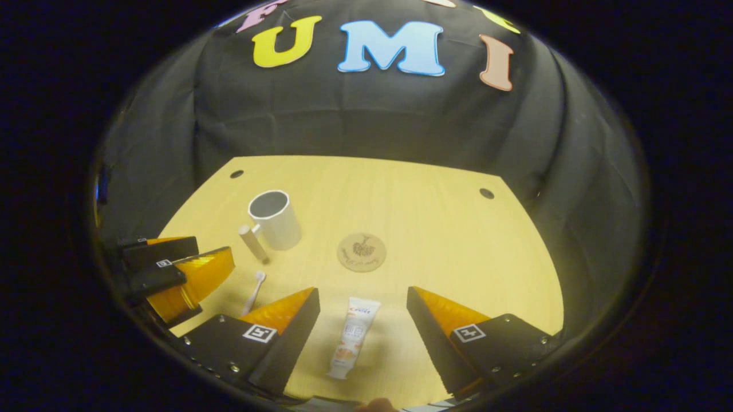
1. Determine whether the toothbrush at (260, 277) is positioned at a distance of less than 4 inches from the camera. Reply YES or NO.
NO
2. Estimate how far the round wooden coaster at (361, 252) lies from the cup at (274, 220) in the physical scene. Say it as you would aloud.
Seven inches
3. Judge whether the round wooden coaster at (361, 252) lies more than 26 inches away from the camera. Reply YES or NO.
NO
4. distance from camera to the cup at (274, 220)? Say it as you would aloud.
Ten inches
5. Distance between the toothbrush at (260, 277) and pixel (338, 222) please
Say it as you would aloud.
Eight inches
6. Pixel (458, 90) and pixel (328, 249): which one is nearer to the camera?
Pixel (328, 249)
7. How far apart are pixel (302, 304) and pixel (472, 194) in real space, point to point? Say it as you would aloud.
Twenty-two inches
8. distance camera pixel (332, 91)
Say it as you would aloud.
Twenty-one inches
